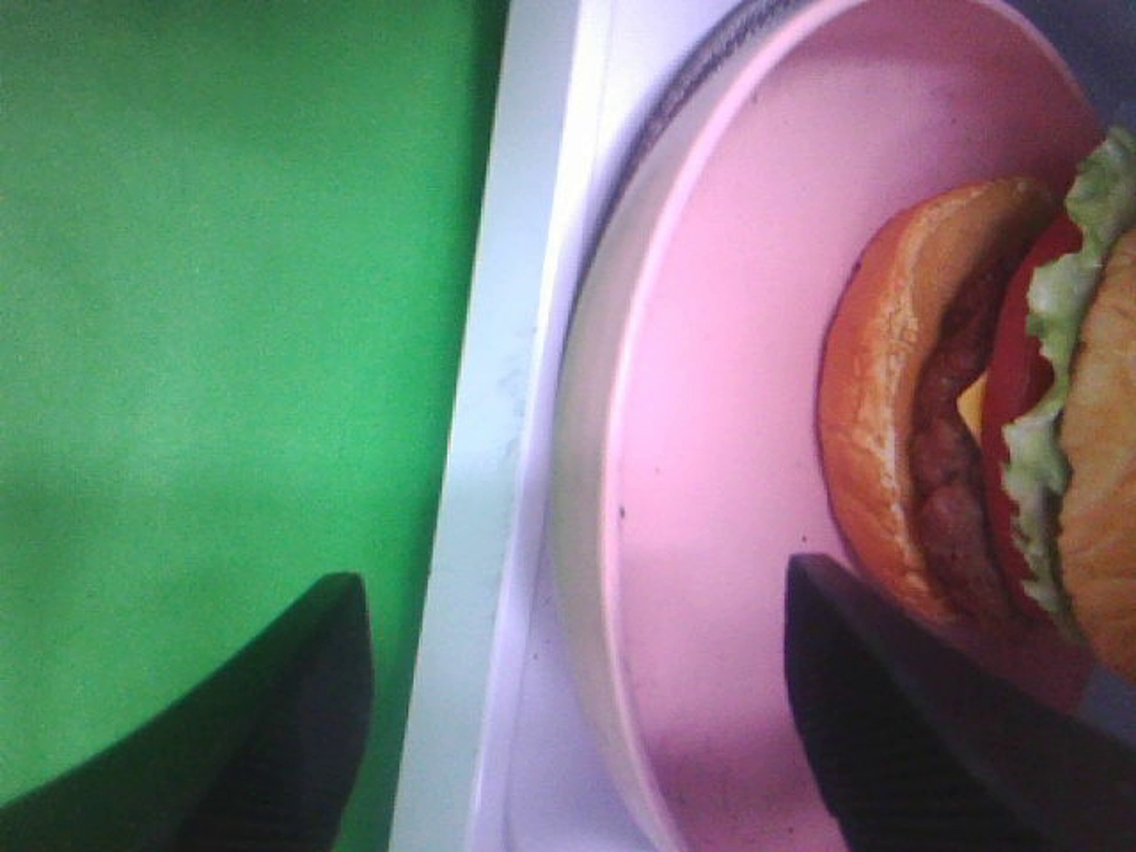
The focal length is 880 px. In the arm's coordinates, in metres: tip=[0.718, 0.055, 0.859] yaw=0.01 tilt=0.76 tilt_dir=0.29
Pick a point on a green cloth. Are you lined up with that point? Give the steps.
Green cloth: pixel (215, 267)
Spot straight below the gripper: (274, 489)
Offset right in the image ≈ -0.009 m
Offset up in the image ≈ 0.045 m
Image right, in the arm's axes = (cos(yaw), sin(yaw)) = (cos(0.01), sin(0.01)) = (1.000, 0.010)
Image up, in the arm's axes = (-sin(yaw), cos(yaw)) = (-0.010, 1.000)
Move = offset right × image right + offset up × image up = -0.009 × (1.000, 0.010) + 0.045 × (-0.010, 1.000) = (-0.009, 0.045) m
Goal = tip + move = (0.718, 0.055) + (-0.009, 0.045) = (0.709, 0.100) m
Length of the move = √((-0.009)² + 0.045²) = 0.046 m
Lined up (within 0.02 m)? 0.046 ≥ 0.02, so no
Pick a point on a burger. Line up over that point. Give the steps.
Burger: pixel (968, 400)
Spot straight below the gripper: (274, 489)
Offset right in the image ≈ 0.107 m
Offset up in the image ≈ 0.019 m
Image right, in the arm's axes = (cos(yaw), sin(yaw)) = (cos(0.01), sin(0.01)) = (1.000, 0.010)
Image up, in the arm's axes = (-sin(yaw), cos(yaw)) = (-0.010, 1.000)
Move = offset right × image right + offset up × image up = 0.107 × (1.000, 0.010) + 0.019 × (-0.010, 1.000) = (0.107, 0.020) m
Goal = tip + move = (0.718, 0.055) + (0.107, 0.020) = (0.825, 0.075) m
Length of the move = √(0.107² + 0.020²) = 0.109 m
Lined up before moving (within 0.02 m)? 0.109 ≥ 0.02, so no
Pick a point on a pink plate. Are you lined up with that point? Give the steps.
Pink plate: pixel (710, 446)
Spot straight below the gripper: (274, 489)
Offset right in the image ≈ 0.079 m
Offset up in the image ≈ 0.005 m
Image right, in the arm's axes = (cos(yaw), sin(yaw)) = (cos(0.01), sin(0.01)) = (1.000, 0.010)
Image up, in the arm's axes = (-sin(yaw), cos(yaw)) = (-0.010, 1.000)
Move = offset right × image right + offset up × image up = 0.079 × (1.000, 0.010) + 0.005 × (-0.010, 1.000) = (0.079, 0.006) m
Goal = tip + move = (0.718, 0.055) + (0.079, 0.006) = (0.797, 0.061) m
Length of the move = √(0.079² + 0.006²) = 0.079 m
Lined up (within 0.02 m)? 0.079 ≥ 0.02, so no
